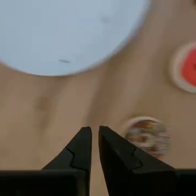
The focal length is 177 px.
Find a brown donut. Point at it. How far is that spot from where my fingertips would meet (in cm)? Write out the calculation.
Where the fingertips would meet: pixel (93, 130), depth ~ 11.0 cm
Brown donut: pixel (147, 135), depth ~ 18.1 cm
Forward = object depth - fingertip depth = 18.1 - 11.0 = 7.1 cm
Right of the fingertips ~ 6.2 cm
Down from the fingertips ~ 1.8 cm
Distance = sqrt(forward**2 + right**2 + down**2) = sqrt(7.1**2 + 6.2**2 + 1.8**2) = 9.6 cm
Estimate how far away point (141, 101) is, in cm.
18.8
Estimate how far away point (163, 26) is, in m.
0.180
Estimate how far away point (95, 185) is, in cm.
19.7
